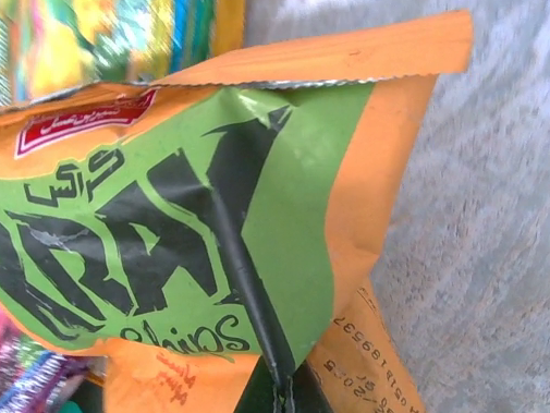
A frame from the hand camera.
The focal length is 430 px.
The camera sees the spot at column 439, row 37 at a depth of 3in.
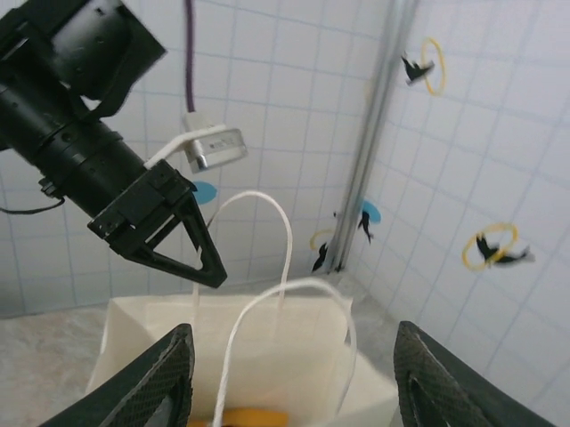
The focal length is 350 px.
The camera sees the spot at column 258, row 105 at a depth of 26in.
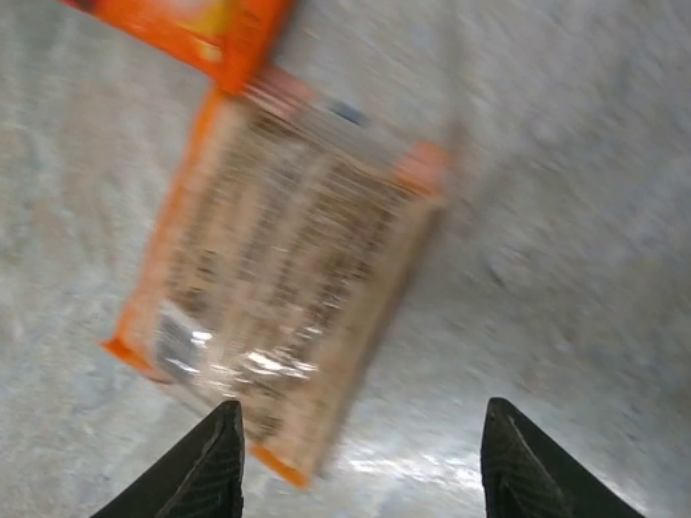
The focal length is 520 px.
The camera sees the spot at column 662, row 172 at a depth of 4in.
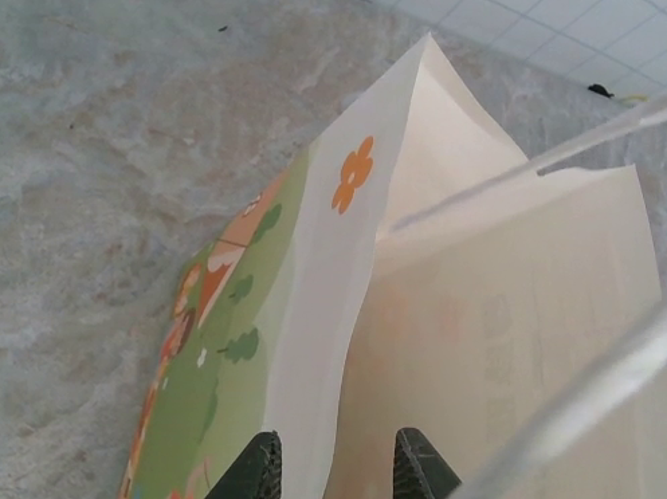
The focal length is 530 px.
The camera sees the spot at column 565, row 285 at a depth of 7in.
